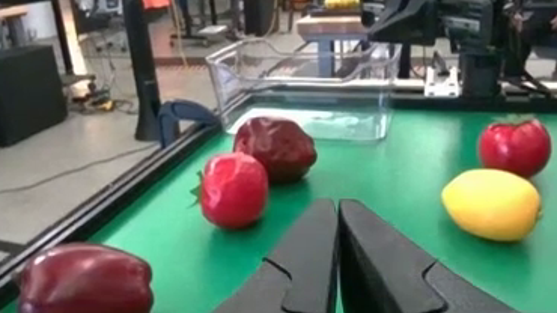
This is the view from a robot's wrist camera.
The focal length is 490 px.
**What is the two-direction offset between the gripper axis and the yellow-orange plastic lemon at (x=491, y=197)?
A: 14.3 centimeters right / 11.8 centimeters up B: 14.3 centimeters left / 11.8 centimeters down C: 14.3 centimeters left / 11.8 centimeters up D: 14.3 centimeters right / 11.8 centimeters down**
D

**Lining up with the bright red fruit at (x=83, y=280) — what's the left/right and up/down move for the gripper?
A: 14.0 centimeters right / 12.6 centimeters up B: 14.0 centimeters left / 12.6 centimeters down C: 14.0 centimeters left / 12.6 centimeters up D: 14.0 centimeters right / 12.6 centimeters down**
B

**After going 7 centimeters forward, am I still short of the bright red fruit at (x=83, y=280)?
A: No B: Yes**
B

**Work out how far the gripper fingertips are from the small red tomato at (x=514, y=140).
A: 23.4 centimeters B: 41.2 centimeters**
B

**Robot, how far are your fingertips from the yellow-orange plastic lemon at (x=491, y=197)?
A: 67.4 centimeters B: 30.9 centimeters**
B

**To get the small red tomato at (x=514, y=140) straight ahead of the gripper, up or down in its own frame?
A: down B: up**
A

